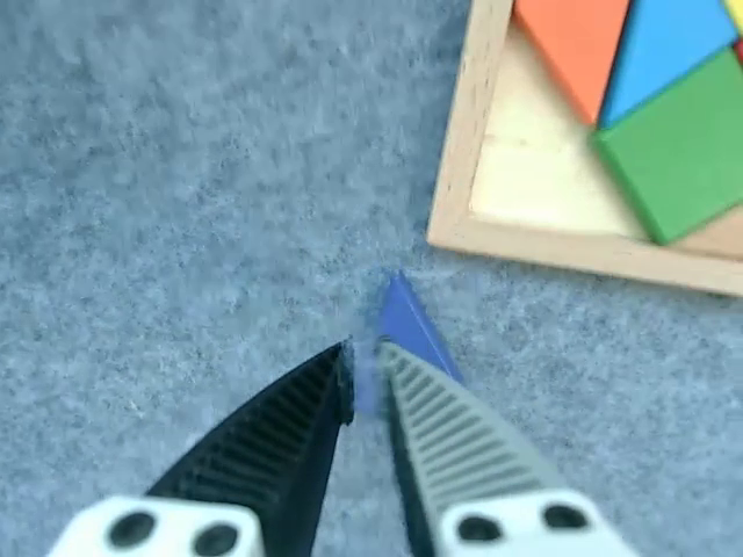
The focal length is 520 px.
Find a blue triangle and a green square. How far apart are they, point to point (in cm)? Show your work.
Blue triangle: pixel (669, 35), depth ≈ 12.4 cm
Green square: pixel (675, 153), depth ≈ 13.1 cm
Offset in the image plane ≈ 2.7 cm
Depth offset = 13.1 − 12.4 = 0.7 cm
Distance = √(offset in the image plane² + depth offset²) = √(2.7² + 0.7²) = 2.8 cm
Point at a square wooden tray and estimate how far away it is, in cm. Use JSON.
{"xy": [460, 226], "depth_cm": 14.3}
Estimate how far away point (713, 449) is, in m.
0.166
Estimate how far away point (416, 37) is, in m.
0.137
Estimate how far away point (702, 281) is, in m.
0.145
